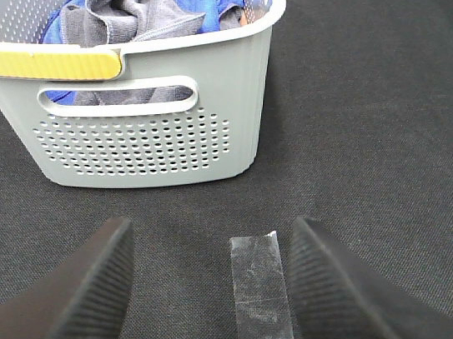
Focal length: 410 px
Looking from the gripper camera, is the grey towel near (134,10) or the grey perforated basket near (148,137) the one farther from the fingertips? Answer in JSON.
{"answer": "grey towel"}
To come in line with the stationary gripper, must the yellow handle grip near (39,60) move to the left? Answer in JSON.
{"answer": false}
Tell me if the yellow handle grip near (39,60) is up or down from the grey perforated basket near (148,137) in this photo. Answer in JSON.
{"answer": "up"}
